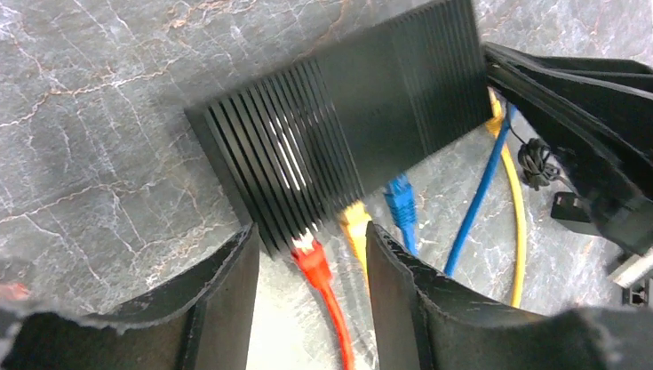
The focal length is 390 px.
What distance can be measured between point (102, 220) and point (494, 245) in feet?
0.880

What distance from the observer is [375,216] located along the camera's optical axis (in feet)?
0.735

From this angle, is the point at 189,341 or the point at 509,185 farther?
the point at 509,185

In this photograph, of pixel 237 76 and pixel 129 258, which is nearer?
pixel 129 258

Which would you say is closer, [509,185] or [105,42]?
[105,42]

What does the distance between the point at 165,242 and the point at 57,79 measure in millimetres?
71

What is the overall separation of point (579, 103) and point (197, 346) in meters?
0.181

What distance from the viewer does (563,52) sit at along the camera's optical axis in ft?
1.131

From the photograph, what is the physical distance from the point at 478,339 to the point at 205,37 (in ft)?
0.508

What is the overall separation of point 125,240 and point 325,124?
9.1 cm

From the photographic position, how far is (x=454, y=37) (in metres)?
0.178

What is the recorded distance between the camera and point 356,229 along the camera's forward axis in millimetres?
197

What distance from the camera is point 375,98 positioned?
166mm

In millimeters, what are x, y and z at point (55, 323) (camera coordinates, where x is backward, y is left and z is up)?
(-37, 27, -14)

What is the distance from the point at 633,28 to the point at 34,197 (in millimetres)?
572

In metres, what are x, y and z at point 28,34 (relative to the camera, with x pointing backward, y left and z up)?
(-0.126, 0.100, 0.051)

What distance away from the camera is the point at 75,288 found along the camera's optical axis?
0.455ft

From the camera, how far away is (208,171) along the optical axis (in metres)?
0.165

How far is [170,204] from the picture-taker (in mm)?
157

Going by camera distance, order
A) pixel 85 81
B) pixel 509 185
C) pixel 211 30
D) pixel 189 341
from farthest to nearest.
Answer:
pixel 509 185 > pixel 211 30 > pixel 85 81 > pixel 189 341

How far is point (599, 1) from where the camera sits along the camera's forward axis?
379 mm

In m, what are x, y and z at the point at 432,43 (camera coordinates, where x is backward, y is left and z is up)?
(-0.172, -0.047, 0.063)

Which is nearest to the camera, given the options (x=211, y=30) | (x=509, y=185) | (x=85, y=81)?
(x=85, y=81)
